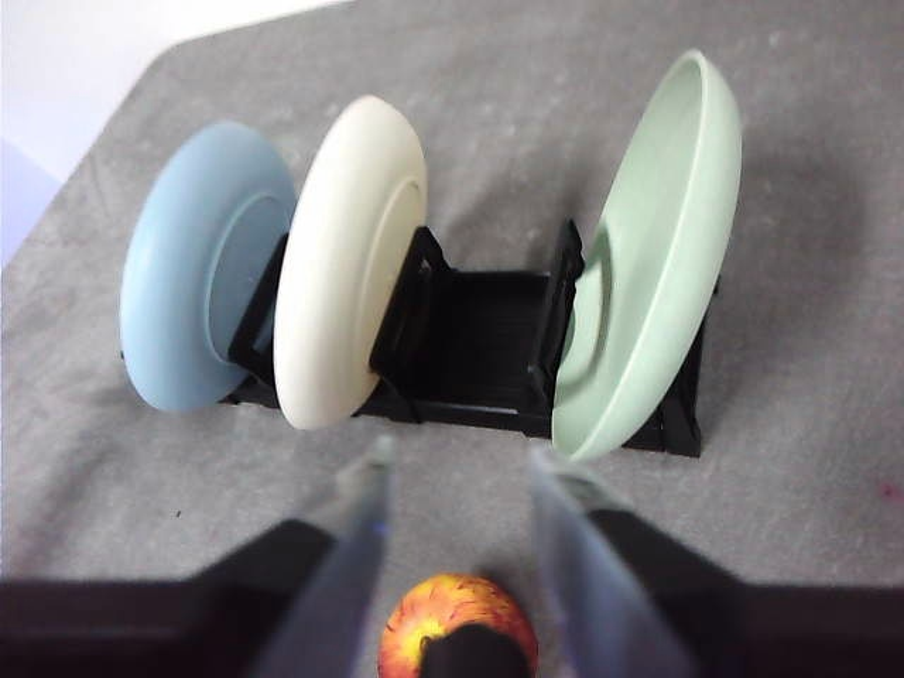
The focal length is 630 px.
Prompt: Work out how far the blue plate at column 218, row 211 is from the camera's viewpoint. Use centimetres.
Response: Maybe 37.6 cm.

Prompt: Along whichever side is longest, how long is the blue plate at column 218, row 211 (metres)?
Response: I'd put the blue plate at column 218, row 211 at 0.180 m.

